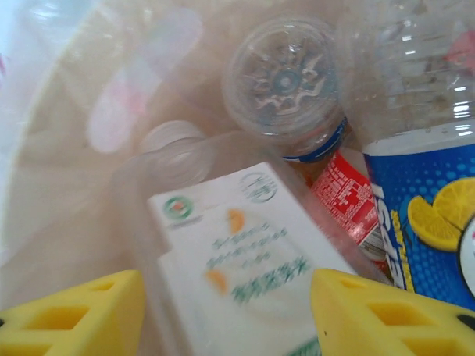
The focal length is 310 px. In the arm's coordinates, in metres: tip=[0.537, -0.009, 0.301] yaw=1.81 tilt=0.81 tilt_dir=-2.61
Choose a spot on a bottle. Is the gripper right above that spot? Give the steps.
Bottle: at (229, 235)
Where the gripper would land: (240, 282)
Gap right in the picture ≈ -0.006 m
Gap up in the picture ≈ 0.018 m
Picture right, in the arm's axes = (cos(yaw), sin(yaw)) = (cos(1.81), sin(1.81)) = (-0.237, 0.972)
Picture up, in the arm's axes = (-sin(yaw), cos(yaw)) = (-0.972, -0.237)
Move = gap right × picture right + gap up × picture up = -0.006 × (-0.237, 0.972) + 0.018 × (-0.972, -0.237) = (-0.016, -0.010) m
New position = tip + move = (0.537, -0.009) + (-0.016, -0.010) = (0.521, -0.019) m
Distance to move = √((-0.016)² + (-0.010)²) = 0.019 m
Lined up (within 0.02 m)? 0.019 < 0.02, so yes
